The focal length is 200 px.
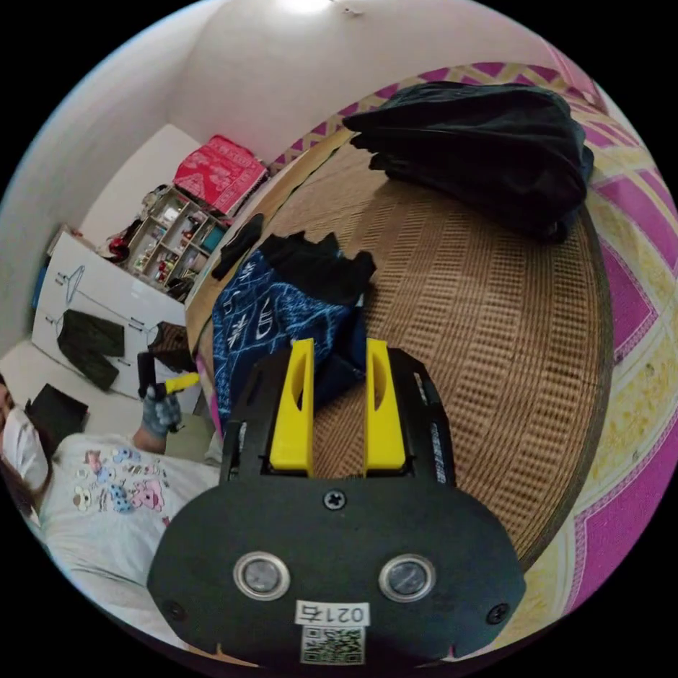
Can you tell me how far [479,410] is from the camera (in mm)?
129

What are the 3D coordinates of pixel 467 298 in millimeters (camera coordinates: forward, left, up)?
(170, -122, 39)

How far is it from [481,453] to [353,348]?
6.14 inches

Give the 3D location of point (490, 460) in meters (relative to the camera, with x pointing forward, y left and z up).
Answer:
(0.109, -0.111, -0.089)

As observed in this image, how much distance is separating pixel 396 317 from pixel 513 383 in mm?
131

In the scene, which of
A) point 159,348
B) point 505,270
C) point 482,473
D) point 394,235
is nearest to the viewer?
point 482,473

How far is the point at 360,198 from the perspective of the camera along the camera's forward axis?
14.49 inches

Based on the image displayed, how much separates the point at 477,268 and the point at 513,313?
0.06 metres

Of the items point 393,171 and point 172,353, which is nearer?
point 393,171

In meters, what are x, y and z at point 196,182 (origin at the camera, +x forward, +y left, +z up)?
(1.729, 1.792, 1.976)

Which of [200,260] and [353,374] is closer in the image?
[353,374]

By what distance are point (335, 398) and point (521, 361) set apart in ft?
0.59

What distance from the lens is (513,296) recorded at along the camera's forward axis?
0.14 metres

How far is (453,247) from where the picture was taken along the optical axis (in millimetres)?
199

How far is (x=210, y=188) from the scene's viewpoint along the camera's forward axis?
1859 mm

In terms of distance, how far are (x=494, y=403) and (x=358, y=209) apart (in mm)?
387

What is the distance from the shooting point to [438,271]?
200mm

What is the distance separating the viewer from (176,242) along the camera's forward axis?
2.05 meters

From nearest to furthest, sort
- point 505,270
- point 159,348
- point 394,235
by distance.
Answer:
point 505,270, point 394,235, point 159,348

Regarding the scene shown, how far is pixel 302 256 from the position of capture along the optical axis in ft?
1.23

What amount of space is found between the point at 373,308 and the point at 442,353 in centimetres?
9.9

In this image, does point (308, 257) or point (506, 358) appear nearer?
point (506, 358)

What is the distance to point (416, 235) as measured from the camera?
0.24m
